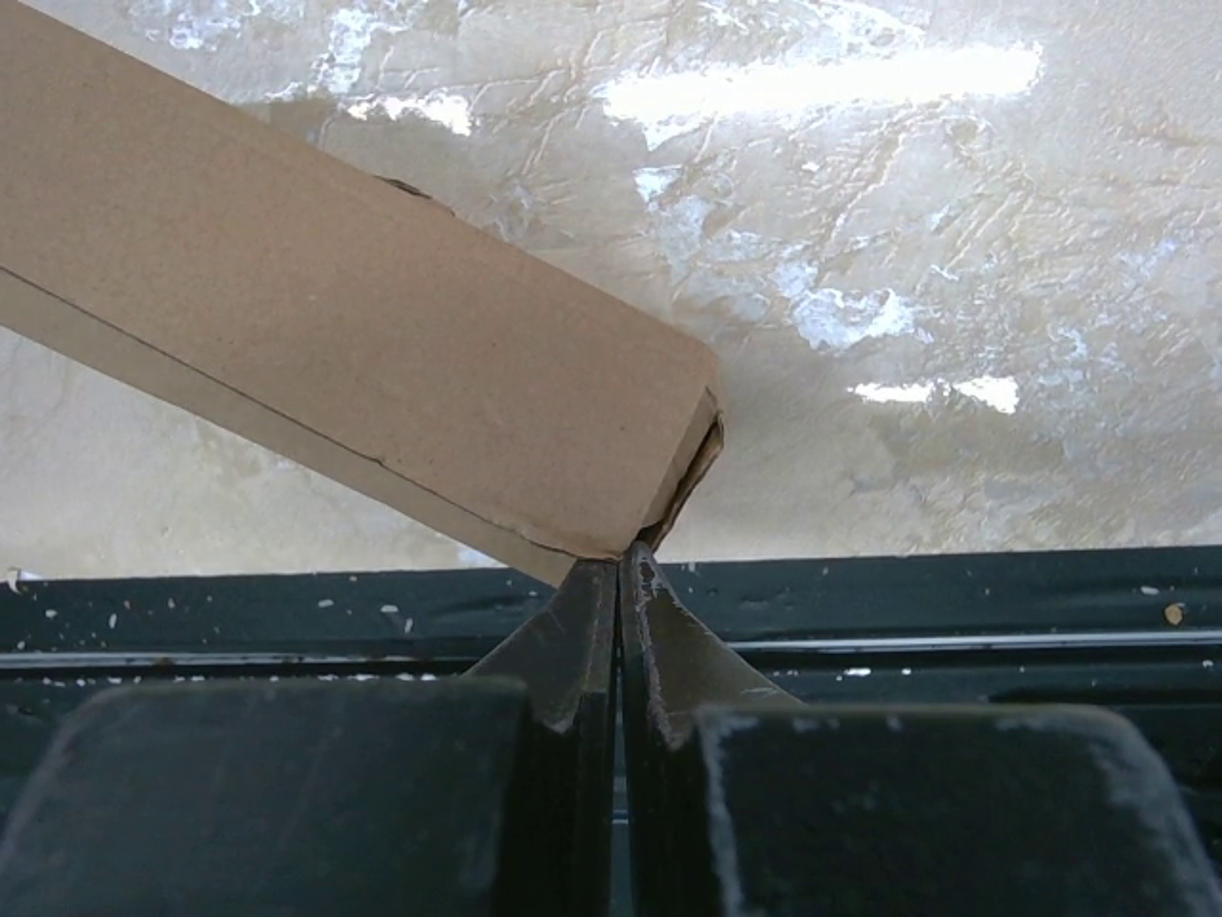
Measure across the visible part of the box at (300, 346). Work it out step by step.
True size: about 5.3 cm
Endpoints: (255, 440), (380, 182)
Size in pixels = sqrt((380 - 255)^2 + (440 - 182)^2) = 287 px
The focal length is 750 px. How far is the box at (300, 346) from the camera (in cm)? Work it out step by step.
Depth = focal length * true size / size in pixels = 750 * 5.3 / 287 = 13.9 cm
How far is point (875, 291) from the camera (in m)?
0.228
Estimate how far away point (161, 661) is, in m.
0.292
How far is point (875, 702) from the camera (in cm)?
3.3
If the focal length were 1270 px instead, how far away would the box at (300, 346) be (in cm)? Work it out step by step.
Depth = focal length * true size / size in pixels = 1270 * 5.3 / 287 = 23.5 cm
